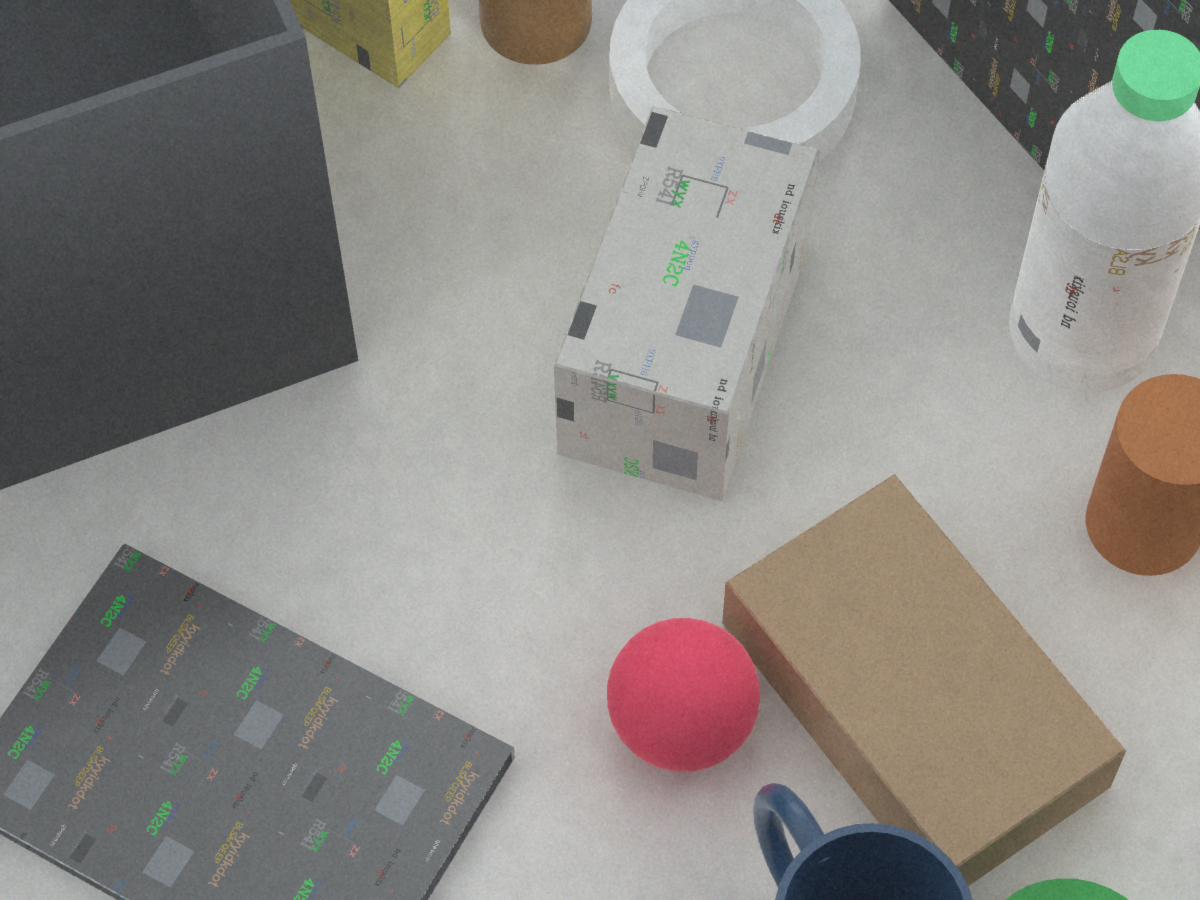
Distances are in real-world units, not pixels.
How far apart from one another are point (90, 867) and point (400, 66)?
0.368 m

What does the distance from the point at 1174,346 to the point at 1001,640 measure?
17.4cm

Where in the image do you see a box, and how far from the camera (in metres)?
(920, 681), 1.029 metres

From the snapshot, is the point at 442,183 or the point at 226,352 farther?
the point at 442,183

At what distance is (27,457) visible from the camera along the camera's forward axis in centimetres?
109.9

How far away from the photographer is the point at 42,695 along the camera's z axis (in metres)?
1.058

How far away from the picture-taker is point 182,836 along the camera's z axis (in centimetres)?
103.1

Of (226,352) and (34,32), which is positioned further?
(34,32)

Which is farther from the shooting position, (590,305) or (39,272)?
(590,305)

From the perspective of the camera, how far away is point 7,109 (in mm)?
1192

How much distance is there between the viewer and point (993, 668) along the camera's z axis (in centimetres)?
103.2

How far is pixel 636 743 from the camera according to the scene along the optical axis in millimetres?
1024

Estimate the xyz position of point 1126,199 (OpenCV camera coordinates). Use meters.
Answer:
(0.189, -0.090, 1.012)

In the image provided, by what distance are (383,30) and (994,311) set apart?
10.93 inches

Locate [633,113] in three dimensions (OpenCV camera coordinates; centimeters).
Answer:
(1.4, -13.9, 116.5)

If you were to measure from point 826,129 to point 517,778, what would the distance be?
305 mm

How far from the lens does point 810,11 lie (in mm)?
1188

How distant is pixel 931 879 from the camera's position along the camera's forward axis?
3.110 feet
